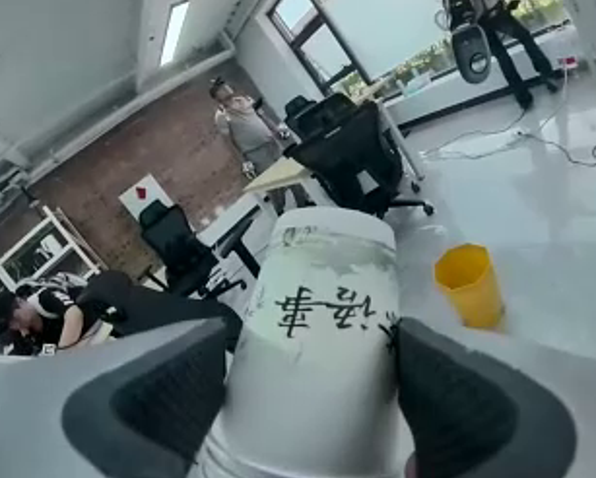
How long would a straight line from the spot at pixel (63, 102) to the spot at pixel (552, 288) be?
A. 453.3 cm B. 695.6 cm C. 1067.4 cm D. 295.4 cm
A.
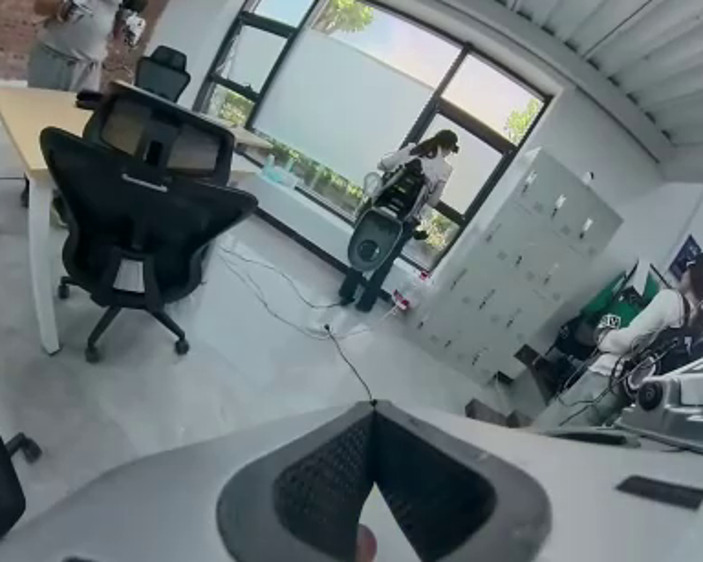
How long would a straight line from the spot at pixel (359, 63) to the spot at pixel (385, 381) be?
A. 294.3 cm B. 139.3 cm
A.
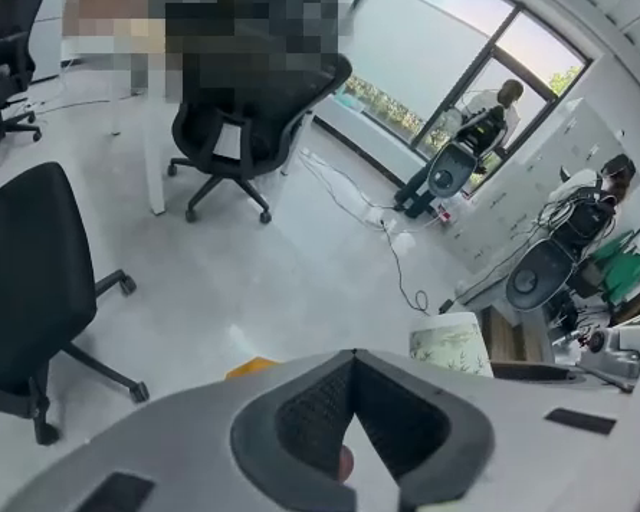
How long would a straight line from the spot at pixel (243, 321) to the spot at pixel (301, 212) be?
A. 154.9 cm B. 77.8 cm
B.
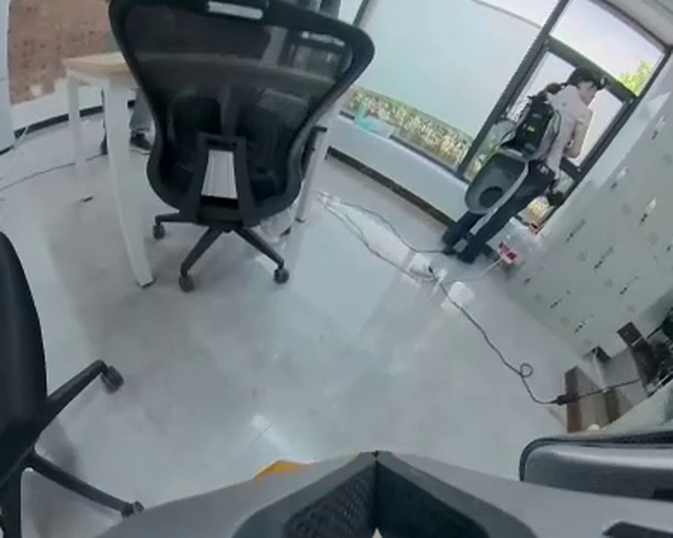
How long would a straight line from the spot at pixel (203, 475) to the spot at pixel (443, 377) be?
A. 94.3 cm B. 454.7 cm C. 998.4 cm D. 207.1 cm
A.
